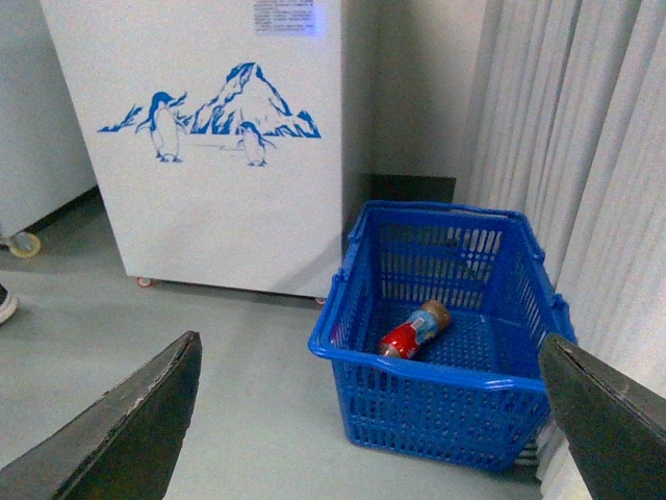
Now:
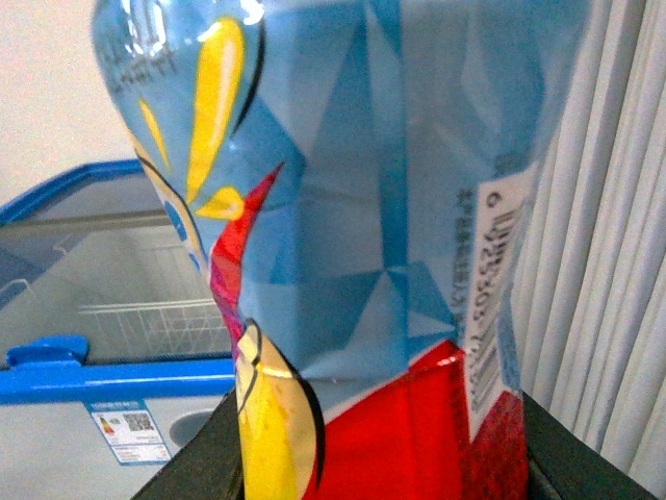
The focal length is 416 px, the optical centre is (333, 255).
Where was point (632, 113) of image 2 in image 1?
out of view
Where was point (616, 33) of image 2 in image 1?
out of view
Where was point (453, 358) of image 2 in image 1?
moved
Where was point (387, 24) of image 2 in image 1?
out of view
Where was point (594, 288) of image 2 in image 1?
out of view
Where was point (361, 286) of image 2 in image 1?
out of view
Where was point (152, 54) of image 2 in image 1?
out of view
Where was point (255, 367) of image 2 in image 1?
moved
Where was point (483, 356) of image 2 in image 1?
moved
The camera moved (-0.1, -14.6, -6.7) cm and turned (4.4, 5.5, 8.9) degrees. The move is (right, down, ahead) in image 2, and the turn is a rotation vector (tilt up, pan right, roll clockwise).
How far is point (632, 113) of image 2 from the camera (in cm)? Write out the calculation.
Same point in image 1: out of view, so can't triangulate
Depth by eye ≈ 38.2 cm
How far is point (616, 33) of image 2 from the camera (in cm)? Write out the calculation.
Same point in image 1: out of view, so can't triangulate
Depth by eye ≈ 38.1 cm
